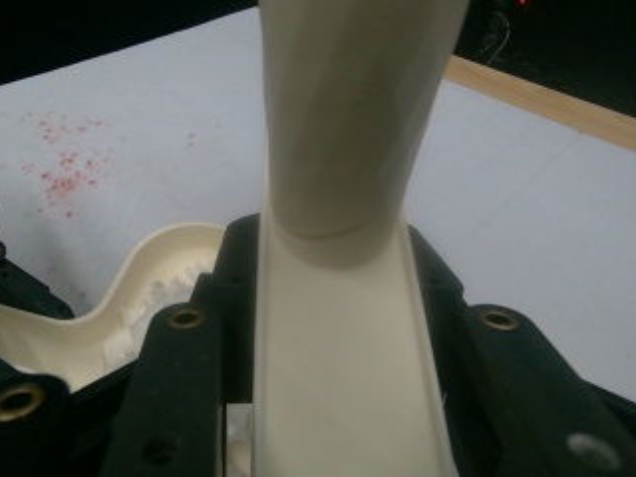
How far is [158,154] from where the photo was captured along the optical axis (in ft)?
1.009

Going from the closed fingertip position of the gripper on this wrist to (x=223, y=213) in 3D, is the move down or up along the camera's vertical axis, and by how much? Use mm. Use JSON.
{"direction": "up", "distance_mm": 22}

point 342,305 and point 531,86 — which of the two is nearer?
point 342,305

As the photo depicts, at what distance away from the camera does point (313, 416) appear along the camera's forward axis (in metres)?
0.065

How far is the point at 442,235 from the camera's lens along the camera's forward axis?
264 millimetres

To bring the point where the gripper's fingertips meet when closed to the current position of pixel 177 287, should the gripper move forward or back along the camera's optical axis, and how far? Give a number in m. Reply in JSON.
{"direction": "forward", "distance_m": 0.100}

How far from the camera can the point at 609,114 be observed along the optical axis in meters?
0.416

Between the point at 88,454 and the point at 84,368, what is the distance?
0.480ft

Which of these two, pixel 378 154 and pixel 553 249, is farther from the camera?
pixel 553 249

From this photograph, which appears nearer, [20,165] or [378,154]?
[378,154]

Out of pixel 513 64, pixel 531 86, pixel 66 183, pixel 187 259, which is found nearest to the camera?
pixel 187 259

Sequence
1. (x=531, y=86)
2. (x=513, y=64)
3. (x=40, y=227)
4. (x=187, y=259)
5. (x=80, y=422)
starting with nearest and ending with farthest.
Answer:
(x=80, y=422), (x=187, y=259), (x=40, y=227), (x=531, y=86), (x=513, y=64)

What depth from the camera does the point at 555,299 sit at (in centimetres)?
23.5

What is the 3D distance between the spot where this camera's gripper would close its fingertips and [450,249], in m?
0.163

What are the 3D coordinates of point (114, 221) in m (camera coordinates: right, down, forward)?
(-0.126, -0.010, 0.257)

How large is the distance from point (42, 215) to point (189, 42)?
27.3 centimetres

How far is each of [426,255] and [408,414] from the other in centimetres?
3.6

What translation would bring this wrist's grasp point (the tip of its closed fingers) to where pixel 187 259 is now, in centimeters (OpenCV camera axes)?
(-6.7, 0.4, 10.7)

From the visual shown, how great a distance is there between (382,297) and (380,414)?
0.021m

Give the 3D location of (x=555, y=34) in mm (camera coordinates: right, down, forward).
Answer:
(829, -715, 1576)

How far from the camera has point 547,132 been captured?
13.88 inches

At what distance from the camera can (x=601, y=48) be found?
147.8 cm

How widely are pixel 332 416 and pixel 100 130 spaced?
333mm

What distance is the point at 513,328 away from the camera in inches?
2.82

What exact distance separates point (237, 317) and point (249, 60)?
0.398 m

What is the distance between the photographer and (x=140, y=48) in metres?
0.429

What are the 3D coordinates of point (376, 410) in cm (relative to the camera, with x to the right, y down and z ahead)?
(0.9, 2.6, 6.6)
